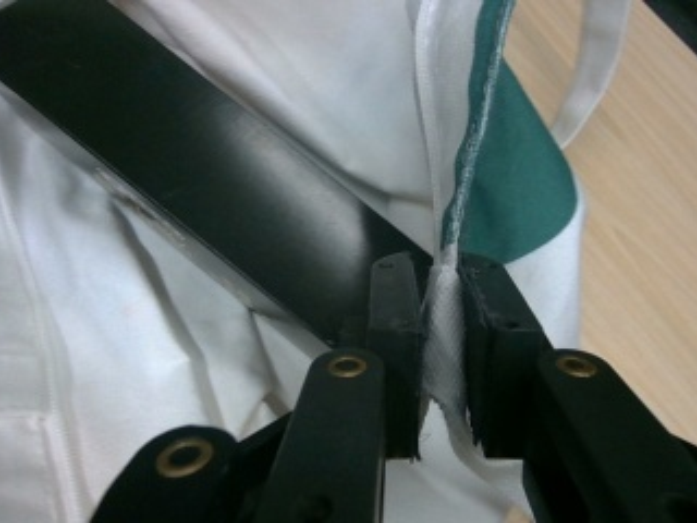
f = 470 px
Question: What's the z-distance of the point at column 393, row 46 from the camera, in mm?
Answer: 225 mm

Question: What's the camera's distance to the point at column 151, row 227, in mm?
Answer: 208 mm

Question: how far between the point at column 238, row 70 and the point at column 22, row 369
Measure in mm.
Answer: 143 mm

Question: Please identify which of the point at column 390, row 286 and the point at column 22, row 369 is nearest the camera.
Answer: The point at column 390, row 286

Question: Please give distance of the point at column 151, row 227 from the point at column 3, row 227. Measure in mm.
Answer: 52 mm

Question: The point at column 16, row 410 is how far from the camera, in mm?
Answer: 165 mm

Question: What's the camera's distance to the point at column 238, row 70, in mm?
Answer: 213 mm

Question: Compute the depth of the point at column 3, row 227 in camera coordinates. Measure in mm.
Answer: 194 mm

